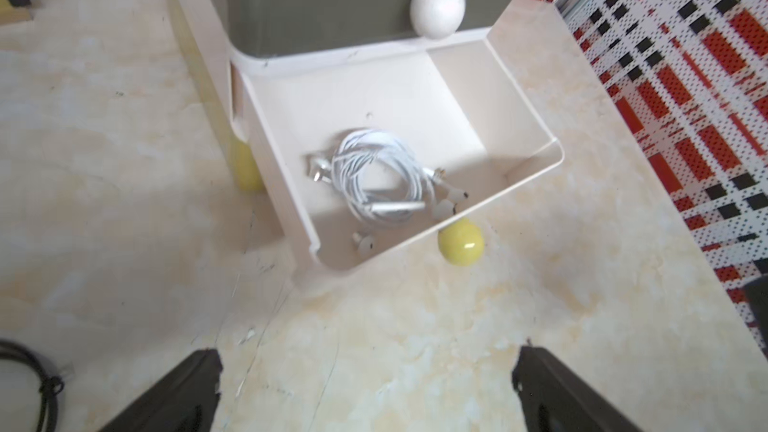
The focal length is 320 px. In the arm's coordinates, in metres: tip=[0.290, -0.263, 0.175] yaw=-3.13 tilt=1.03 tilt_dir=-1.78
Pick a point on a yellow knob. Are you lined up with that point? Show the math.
Yellow knob: at (461, 242)
Where the gripper would land, going straight down: (288, 374)
Gap right in the image: about 0.079 m
Gap up in the image: about 0.064 m
Image right, in the arm's axes = (cos(yaw), sin(yaw)) = (cos(-3.13), sin(-3.13)) = (-1.000, -0.012)
Image up, in the arm's axes = (-sin(yaw), cos(yaw)) = (0.012, -1.000)
Move = gap right * image right + gap up * image up = 0.079 * (-1.000, -0.012) + 0.064 * (0.012, -1.000) = (-0.078, -0.065) m
New position = tip + move = (0.290, -0.263) + (-0.078, -0.065) = (0.212, -0.328) m
Distance to move = sqrt((-0.078)^2 + (-0.065)^2) = 0.102 m
Lined up (within 0.02 m)? 0.102 >= 0.02, so no
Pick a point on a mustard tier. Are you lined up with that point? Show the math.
Mustard tier: at (246, 167)
Where the gripper would land, going straight down: (288, 374)
Gap right in the image: about -0.053 m
Gap up in the image: about 0.124 m
Image right, in the arm's axes = (cos(yaw), sin(yaw)) = (cos(-3.13), sin(-3.13)) = (-1.000, -0.012)
Image up, in the arm's axes = (-sin(yaw), cos(yaw)) = (0.012, -1.000)
Move = gap right * image right + gap up * image up = -0.053 * (-1.000, -0.012) + 0.124 * (0.012, -1.000) = (0.054, -0.123) m
New position = tip + move = (0.290, -0.263) + (0.054, -0.123) = (0.344, -0.386) m
Distance to move = sqrt(0.054^2 + (-0.123)^2) = 0.134 m
Lined up (within 0.02 m)? 0.134 >= 0.02, so no
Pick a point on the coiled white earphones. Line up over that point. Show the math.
Coiled white earphones: at (373, 170)
Where the gripper would land, going straight down: (288, 374)
Gap right in the image: about 0.034 m
Gap up in the image: about 0.120 m
Image right, in the arm's axes = (cos(yaw), sin(yaw)) = (cos(-3.13), sin(-3.13)) = (-1.000, -0.012)
Image up, in the arm's axes = (-sin(yaw), cos(yaw)) = (0.012, -1.000)
Move = gap right * image right + gap up * image up = 0.034 * (-1.000, -0.012) + 0.120 * (0.012, -1.000) = (-0.033, -0.120) m
New position = tip + move = (0.290, -0.263) + (-0.033, -0.120) = (0.257, -0.383) m
Distance to move = sqrt((-0.033)^2 + (-0.120)^2) = 0.124 m
Lined up already (within 0.02 m)? 0.124 >= 0.02, so no
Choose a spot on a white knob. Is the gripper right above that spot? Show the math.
White knob: at (437, 6)
Where the gripper would land, going straight down: (288, 374)
Gap right in the image: about 0.030 m
Gap up in the image: about 0.149 m
Image right, in the arm's axes = (cos(yaw), sin(yaw)) = (cos(-3.13), sin(-3.13)) = (-1.000, -0.012)
Image up, in the arm's axes = (-sin(yaw), cos(yaw)) = (0.012, -1.000)
Move = gap right * image right + gap up * image up = 0.030 * (-1.000, -0.012) + 0.149 * (0.012, -1.000) = (-0.028, -0.149) m
New position = tip + move = (0.290, -0.263) + (-0.028, -0.149) = (0.262, -0.412) m
Distance to move = sqrt((-0.028)^2 + (-0.149)^2) = 0.152 m
Lined up (within 0.02 m)? 0.152 >= 0.02, so no
